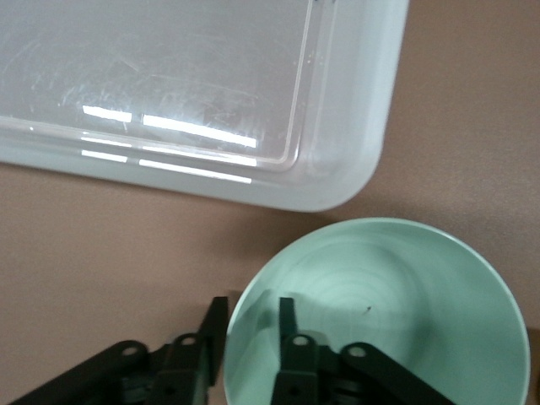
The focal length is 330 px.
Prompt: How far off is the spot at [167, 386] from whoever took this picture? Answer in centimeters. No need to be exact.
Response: 9

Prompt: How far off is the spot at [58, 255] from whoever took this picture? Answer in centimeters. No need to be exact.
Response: 17

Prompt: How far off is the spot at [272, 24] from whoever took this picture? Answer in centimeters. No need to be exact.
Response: 16

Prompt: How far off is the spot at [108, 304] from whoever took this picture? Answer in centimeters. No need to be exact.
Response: 17

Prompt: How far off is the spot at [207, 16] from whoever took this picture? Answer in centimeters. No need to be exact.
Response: 16

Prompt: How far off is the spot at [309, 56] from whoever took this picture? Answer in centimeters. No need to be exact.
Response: 16

